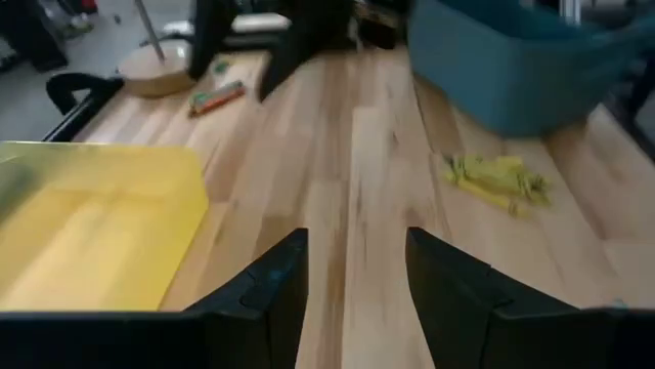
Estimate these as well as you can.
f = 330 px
How far must I translate sideways so my jaws align with the yellow tray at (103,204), in inches?

10.7 left

From the fingertips, how far forward (along the gripper axis) is the yellow tray, in inches? Leave out the unit.

10.0

